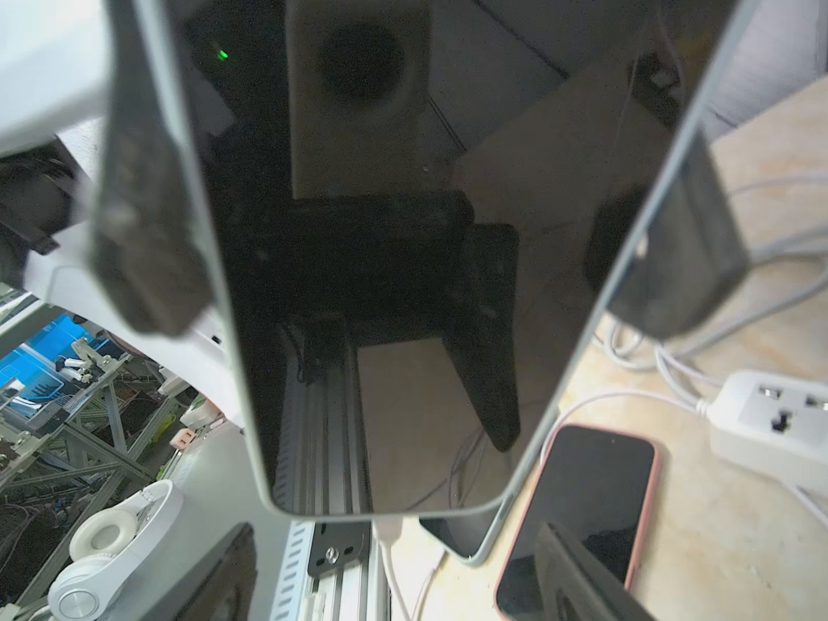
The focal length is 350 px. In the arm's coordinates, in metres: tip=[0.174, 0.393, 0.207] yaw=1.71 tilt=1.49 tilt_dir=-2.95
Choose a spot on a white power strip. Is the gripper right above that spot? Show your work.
White power strip: at (795, 424)
Going straight down, the gripper lands: below the image
Gap right in the image ≈ 0.158 m
Gap up in the image ≈ 0.084 m
Image right, in the arm's axes = (cos(yaw), sin(yaw)) = (cos(1.71), sin(1.71)) = (-0.139, 0.990)
Image up, in the arm's axes = (-sin(yaw), cos(yaw)) = (-0.990, -0.139)
Move = gap right × image right + gap up × image up = 0.158 × (-0.139, 0.990) + 0.084 × (-0.990, -0.139) = (-0.105, 0.145) m
New position = tip + move = (0.174, 0.393) + (-0.105, 0.145) = (0.069, 0.538) m
Length of the move = √((-0.105)² + 0.145²) = 0.179 m
Lined up (within 0.02 m)? 0.179 ≥ 0.02, so no
